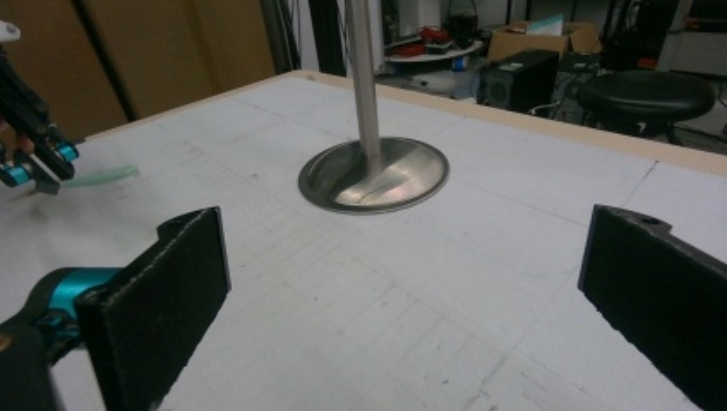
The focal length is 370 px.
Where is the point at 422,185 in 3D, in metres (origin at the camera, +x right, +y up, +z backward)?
(0.052, 0.017, -0.328)

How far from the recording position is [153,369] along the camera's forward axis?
6.2 centimetres

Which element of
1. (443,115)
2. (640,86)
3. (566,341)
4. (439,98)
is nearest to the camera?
(566,341)

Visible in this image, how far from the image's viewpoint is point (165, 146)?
1.610 feet

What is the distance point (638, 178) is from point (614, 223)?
289mm

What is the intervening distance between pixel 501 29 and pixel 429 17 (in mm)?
636

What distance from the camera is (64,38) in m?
1.38

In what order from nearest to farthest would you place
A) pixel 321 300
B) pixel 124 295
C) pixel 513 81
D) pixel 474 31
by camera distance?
pixel 124 295
pixel 321 300
pixel 513 81
pixel 474 31

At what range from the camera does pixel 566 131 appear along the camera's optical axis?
16.00 inches

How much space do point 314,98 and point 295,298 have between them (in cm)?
41.8

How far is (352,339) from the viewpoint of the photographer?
20.9cm

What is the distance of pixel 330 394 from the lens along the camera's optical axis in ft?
0.60

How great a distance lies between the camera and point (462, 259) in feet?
0.83

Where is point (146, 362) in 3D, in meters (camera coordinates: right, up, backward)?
(-0.035, -0.026, -0.060)

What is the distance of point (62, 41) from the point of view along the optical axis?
1378mm

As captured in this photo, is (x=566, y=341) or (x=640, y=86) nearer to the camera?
(x=566, y=341)

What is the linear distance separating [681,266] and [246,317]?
0.22m

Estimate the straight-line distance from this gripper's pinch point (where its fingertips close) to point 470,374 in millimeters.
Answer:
115

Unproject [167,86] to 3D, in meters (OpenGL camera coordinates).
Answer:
(-0.845, 0.513, -1.601)

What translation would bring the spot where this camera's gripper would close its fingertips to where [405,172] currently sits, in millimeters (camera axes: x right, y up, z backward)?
(31, 37, -234)

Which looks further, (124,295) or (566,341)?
(566,341)

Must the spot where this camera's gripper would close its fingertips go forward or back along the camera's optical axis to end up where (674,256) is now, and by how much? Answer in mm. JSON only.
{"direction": "back", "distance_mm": 43}

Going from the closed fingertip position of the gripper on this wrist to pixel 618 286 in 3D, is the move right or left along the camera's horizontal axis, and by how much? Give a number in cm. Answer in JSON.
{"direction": "right", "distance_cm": 4.8}

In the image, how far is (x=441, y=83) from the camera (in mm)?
2469

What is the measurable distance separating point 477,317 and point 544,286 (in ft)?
0.16

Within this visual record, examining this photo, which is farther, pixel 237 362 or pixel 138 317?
pixel 237 362

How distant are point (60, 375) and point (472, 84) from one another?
8.193ft
